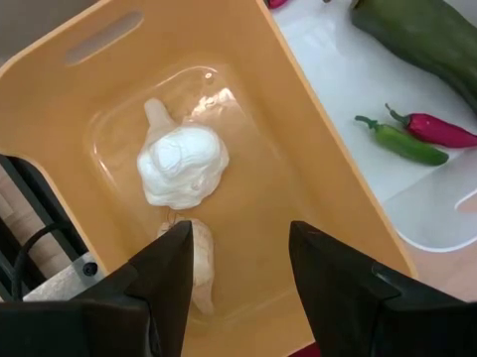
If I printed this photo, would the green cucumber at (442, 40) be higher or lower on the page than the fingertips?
The green cucumber at (442, 40) is higher in the photo.
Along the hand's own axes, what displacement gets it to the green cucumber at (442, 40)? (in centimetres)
Should be 12.2 cm to the right, 6.9 cm up and 10.3 cm forward.
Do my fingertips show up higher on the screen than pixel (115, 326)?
Yes.
